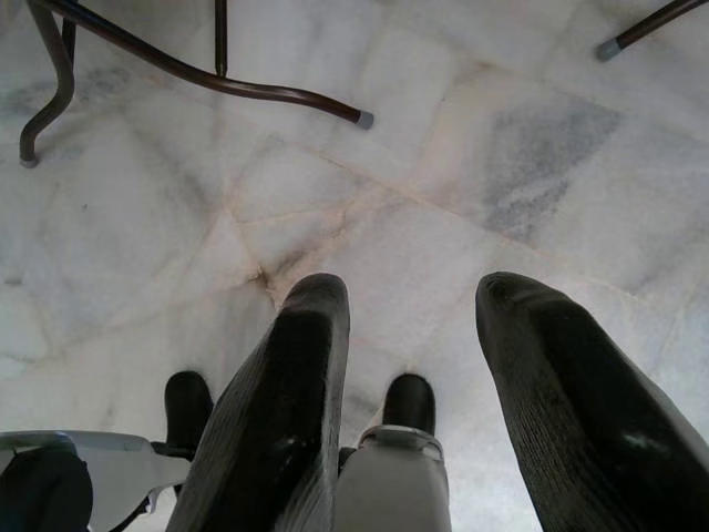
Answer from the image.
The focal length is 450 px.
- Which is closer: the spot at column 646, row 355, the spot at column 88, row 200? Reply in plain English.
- The spot at column 646, row 355 is closer.
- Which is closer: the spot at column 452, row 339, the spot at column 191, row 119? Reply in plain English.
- The spot at column 452, row 339 is closer.
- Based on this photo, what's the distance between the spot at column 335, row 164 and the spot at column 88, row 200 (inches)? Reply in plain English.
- About 18.0 in apart.
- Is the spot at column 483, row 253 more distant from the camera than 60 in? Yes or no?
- no
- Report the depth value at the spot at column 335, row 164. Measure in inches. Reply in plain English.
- Maybe 28.9 in.
